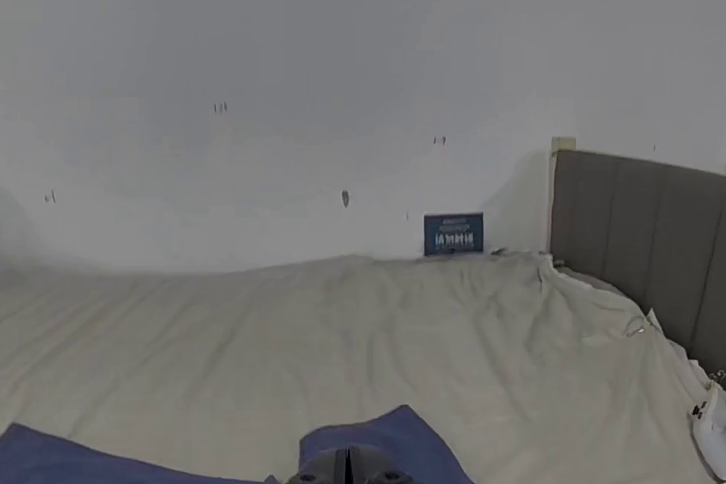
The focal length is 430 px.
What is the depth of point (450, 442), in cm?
47.2
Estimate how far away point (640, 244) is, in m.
0.680
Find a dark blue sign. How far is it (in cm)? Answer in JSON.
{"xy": [448, 231], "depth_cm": 122.2}
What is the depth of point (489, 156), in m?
1.160
